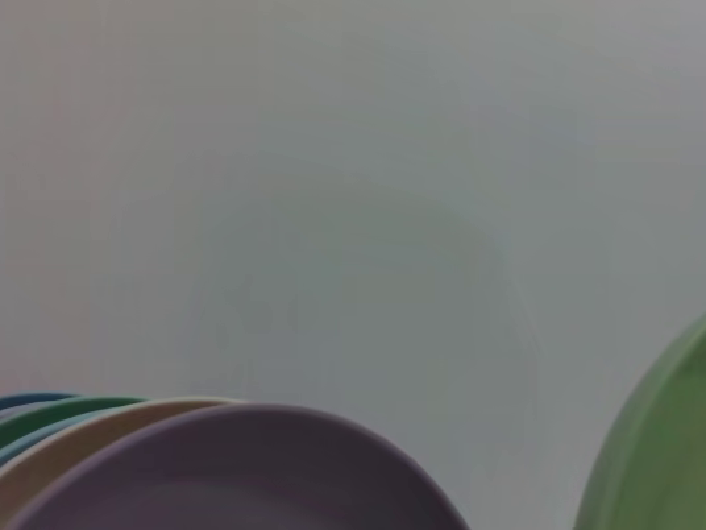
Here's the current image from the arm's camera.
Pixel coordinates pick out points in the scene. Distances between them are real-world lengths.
The direct distance between the spot at pixel (468, 471) and the spot at pixel (327, 352) works out to 3.9 in.
From the viewpoint of this photo, the spot at pixel (426, 334) is 17.2 in away.
Straight-line distance, the spot at pixel (156, 290) to the spot at pixel (510, 236): 7.7 in.
From the viewpoint of this photo, the spot at pixel (156, 290) is 16.6 in away.
